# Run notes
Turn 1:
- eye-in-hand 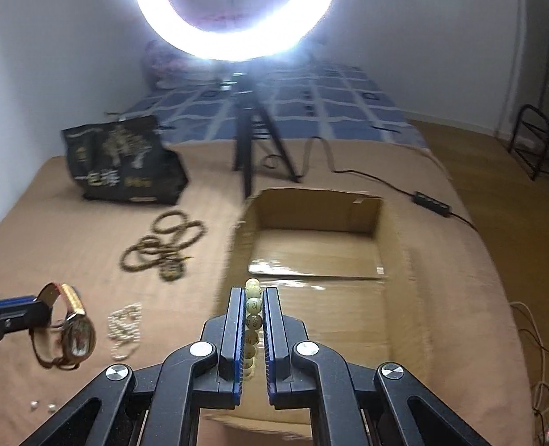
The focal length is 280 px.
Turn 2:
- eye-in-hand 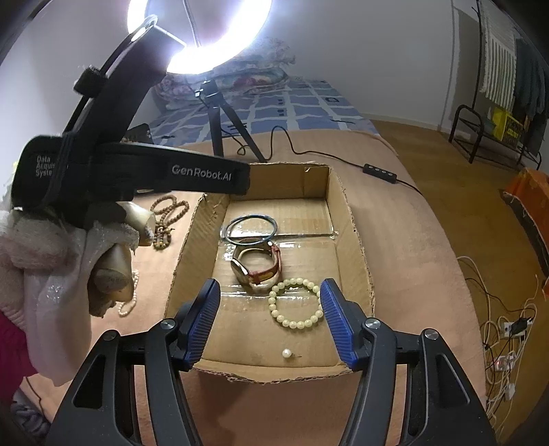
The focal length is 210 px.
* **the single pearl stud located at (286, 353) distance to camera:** 0.178 meters
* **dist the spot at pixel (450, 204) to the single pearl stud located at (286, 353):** 1.067 meters
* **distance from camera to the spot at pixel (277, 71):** 0.846 meters
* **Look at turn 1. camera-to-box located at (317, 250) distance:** 0.338 meters
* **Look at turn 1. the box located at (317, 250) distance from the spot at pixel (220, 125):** 0.495 meters
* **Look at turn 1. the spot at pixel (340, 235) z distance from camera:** 0.354 meters
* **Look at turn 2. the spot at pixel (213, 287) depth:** 0.109 meters
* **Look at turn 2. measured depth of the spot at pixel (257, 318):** 0.208 meters
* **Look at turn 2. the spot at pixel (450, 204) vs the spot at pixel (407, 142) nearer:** the spot at pixel (450, 204)
